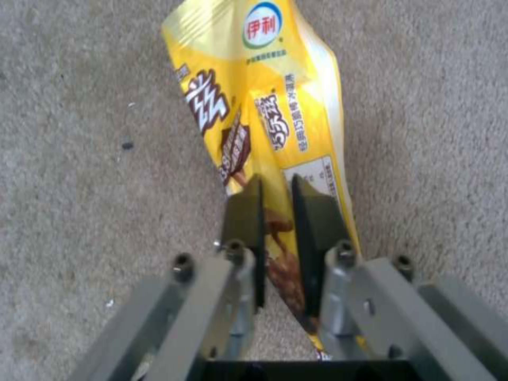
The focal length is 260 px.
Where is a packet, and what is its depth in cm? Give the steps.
Location: (258, 75)
Edge pixels: (225, 187), (343, 135)
Apparent size = sqrt((343 - 225)**2 + (187 - 135)**2) = 129 px
True size ~ 6.3 cm
Depth = focal length * true size / apparent size = 260 * 6.3 / 129 = 12.7 cm
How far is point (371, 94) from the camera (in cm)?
15.5
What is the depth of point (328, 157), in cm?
12.9
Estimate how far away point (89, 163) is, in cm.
15.2
